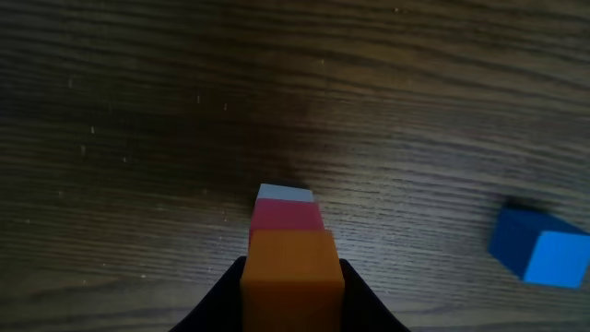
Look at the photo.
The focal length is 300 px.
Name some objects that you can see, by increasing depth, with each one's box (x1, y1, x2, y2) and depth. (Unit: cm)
blue block: [489, 208, 590, 288]; 13.1 cm
blue block: [257, 184, 314, 202]; 13.7 cm

